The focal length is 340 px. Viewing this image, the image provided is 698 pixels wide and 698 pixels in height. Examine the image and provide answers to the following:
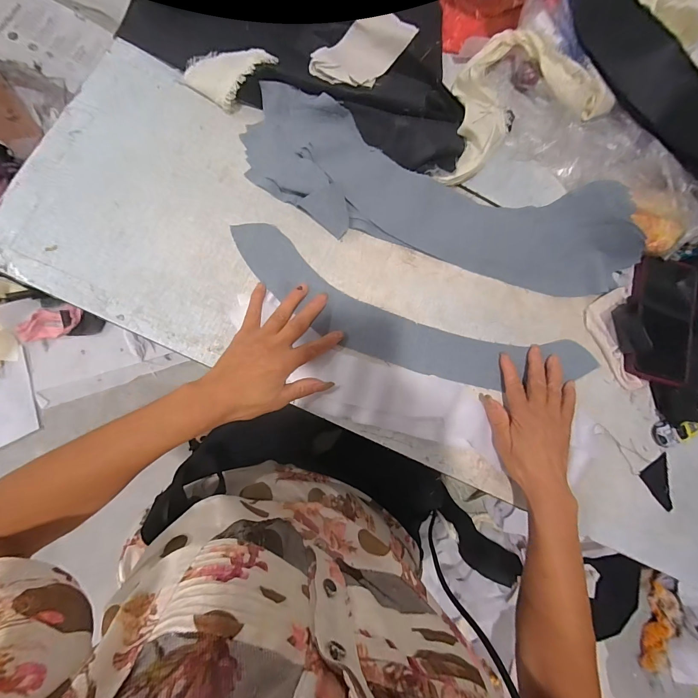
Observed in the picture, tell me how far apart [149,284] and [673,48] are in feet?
2.134

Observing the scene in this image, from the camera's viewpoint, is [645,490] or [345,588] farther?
[645,490]

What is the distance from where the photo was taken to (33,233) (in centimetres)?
35.2

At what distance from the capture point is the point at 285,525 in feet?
0.892

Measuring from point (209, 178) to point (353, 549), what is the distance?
1.380 ft

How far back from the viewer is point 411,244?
412 millimetres

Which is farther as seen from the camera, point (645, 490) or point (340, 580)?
point (645, 490)

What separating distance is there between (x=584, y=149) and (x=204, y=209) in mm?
483

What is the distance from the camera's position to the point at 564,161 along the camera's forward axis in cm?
44.5

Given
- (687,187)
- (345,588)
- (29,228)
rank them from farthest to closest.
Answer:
(687,187) → (29,228) → (345,588)

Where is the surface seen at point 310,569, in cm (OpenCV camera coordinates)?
(-2.7, 15.6, 23.8)

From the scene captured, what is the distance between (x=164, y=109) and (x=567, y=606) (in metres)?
0.672

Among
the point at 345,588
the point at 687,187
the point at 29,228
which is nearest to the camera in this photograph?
the point at 345,588

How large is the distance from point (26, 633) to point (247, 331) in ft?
0.826

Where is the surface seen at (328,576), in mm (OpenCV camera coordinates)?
(-15, 159, 236)

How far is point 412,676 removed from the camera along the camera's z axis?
0.187 meters

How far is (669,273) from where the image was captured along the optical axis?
0.456m

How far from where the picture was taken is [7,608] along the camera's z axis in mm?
169

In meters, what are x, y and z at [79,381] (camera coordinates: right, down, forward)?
(-0.584, 0.071, 0.730)

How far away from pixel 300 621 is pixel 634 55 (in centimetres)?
65.9

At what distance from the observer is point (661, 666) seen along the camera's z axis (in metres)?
0.826

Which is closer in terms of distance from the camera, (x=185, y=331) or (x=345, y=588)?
(x=345, y=588)

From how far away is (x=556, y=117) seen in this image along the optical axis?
1.472 ft
